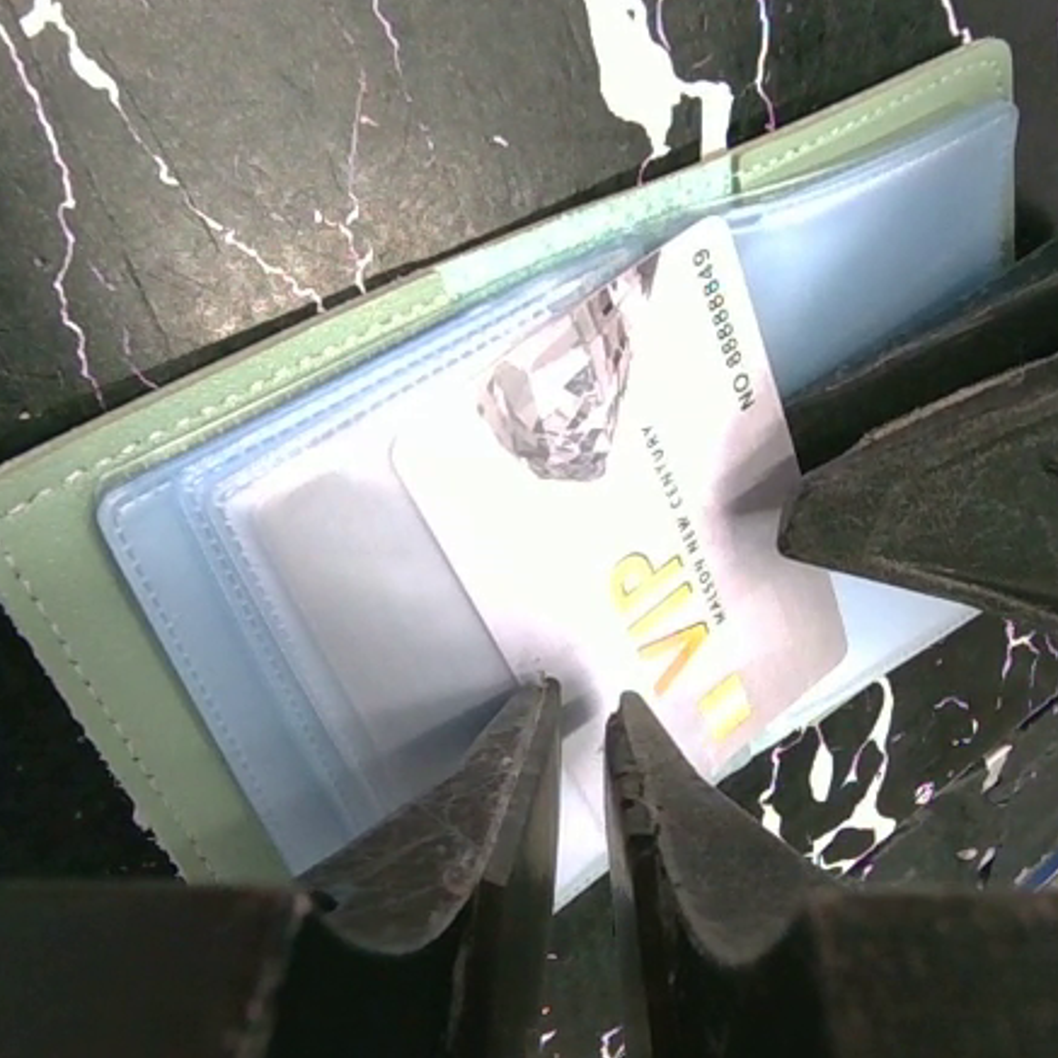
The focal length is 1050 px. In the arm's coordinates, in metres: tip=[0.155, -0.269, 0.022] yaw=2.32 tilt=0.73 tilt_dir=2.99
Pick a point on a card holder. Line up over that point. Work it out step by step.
Card holder: pixel (81, 596)
Going straight down, the gripper lands at: (561, 698)
Offset right in the picture ≈ -0.058 m
Offset up in the picture ≈ 0.032 m
Picture right, in the arm's axes = (cos(yaw), sin(yaw)) = (cos(2.32), sin(2.32)) = (-0.681, 0.732)
Picture up, in the arm's axes = (-sin(yaw), cos(yaw)) = (-0.732, -0.681)
Move = offset right * picture right + offset up * picture up = -0.058 * (-0.681, 0.732) + 0.032 * (-0.732, -0.681) = (0.016, -0.064) m
New position = tip + move = (0.155, -0.269) + (0.016, -0.064) = (0.171, -0.333) m
Distance to move = sqrt(0.016^2 + (-0.064)^2) = 0.066 m
Lined up before the move (within 0.02 m)? 0.066 >= 0.02, so no
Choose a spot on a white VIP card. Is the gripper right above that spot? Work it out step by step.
White VIP card: pixel (628, 514)
Going straight down, the gripper lands at: (561, 698)
Offset right in the picture ≈ 0.011 m
Offset up in the picture ≈ 0.027 m
Picture right, in the arm's axes = (cos(yaw), sin(yaw)) = (cos(2.32), sin(2.32)) = (-0.681, 0.732)
Picture up, in the arm's axes = (-sin(yaw), cos(yaw)) = (-0.732, -0.681)
Move = offset right * picture right + offset up * picture up = 0.011 * (-0.681, 0.732) + 0.027 * (-0.732, -0.681) = (-0.027, -0.010) m
New position = tip + move = (0.155, -0.269) + (-0.027, -0.010) = (0.128, -0.279) m
Distance to move = sqrt((-0.027)^2 + (-0.010)^2) = 0.029 m
Lined up (within 0.02 m)? 0.029 >= 0.02, so no
